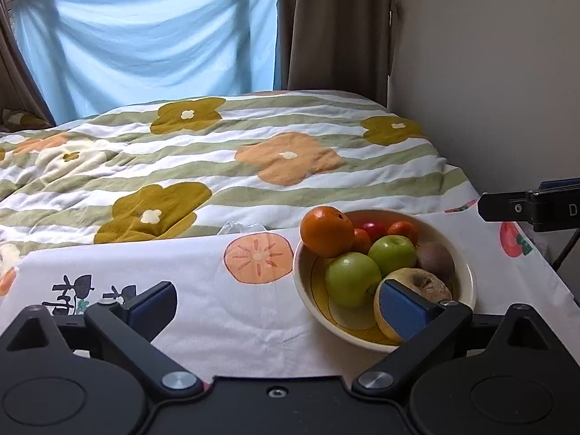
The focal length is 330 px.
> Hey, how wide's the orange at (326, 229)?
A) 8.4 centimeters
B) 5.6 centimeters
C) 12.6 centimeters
B)
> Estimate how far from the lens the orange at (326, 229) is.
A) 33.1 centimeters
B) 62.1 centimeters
A)
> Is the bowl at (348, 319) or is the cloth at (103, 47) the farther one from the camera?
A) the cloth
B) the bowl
A)
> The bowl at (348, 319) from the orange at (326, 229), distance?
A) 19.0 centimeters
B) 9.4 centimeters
B)
